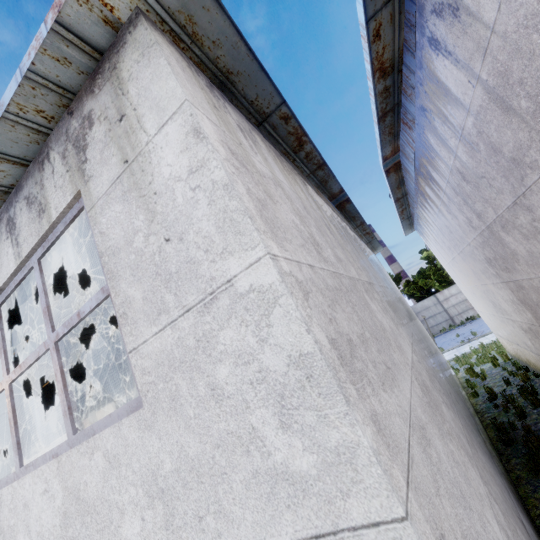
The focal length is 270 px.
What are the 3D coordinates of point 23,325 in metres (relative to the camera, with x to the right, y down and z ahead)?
(-5.23, 1.17, 5.73)

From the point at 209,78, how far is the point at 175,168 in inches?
82.5

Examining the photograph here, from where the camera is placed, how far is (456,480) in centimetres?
218

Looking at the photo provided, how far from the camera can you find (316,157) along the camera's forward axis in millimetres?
6348

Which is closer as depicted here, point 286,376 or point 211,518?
point 286,376

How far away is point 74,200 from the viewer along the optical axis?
2.69m

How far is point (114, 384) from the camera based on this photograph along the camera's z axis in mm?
16297

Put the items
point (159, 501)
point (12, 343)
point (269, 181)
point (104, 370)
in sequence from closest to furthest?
point (159, 501)
point (269, 181)
point (12, 343)
point (104, 370)

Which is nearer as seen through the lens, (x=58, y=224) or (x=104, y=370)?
(x=58, y=224)

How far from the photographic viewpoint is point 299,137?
5.34 metres

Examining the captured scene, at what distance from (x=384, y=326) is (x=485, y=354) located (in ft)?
48.7

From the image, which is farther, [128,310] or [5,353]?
[5,353]

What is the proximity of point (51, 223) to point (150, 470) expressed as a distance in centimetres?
255

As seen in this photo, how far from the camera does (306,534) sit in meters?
1.34

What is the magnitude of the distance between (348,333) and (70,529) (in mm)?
2806

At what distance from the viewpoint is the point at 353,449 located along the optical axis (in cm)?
127

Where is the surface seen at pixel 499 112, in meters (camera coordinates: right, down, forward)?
(2.94, -2.02, 3.47)

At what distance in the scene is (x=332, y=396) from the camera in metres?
1.34

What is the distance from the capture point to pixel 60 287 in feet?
18.9

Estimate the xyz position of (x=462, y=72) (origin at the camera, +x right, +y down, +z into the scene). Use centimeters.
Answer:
(258, -264, 362)

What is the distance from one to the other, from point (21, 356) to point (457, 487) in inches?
416

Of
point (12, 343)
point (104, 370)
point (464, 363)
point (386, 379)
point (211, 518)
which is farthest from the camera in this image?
point (464, 363)

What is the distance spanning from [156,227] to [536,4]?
3638 millimetres
